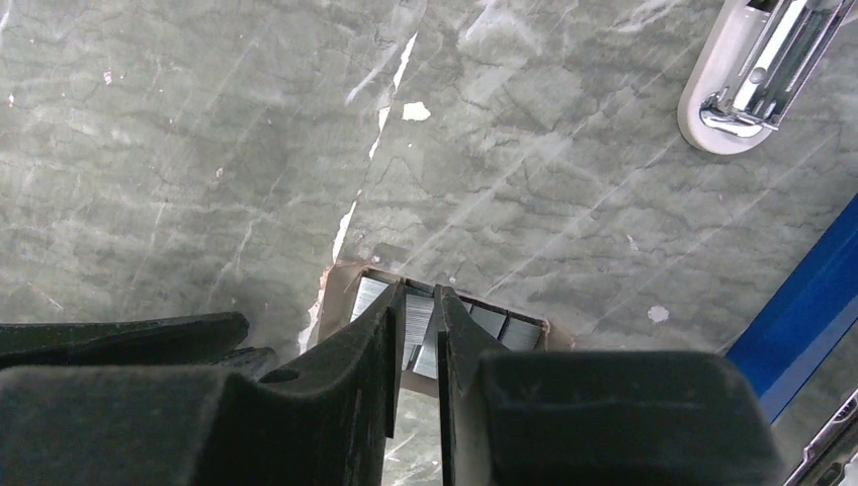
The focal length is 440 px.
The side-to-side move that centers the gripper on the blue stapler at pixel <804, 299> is five inches to the right.
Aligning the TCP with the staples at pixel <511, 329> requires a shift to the right.
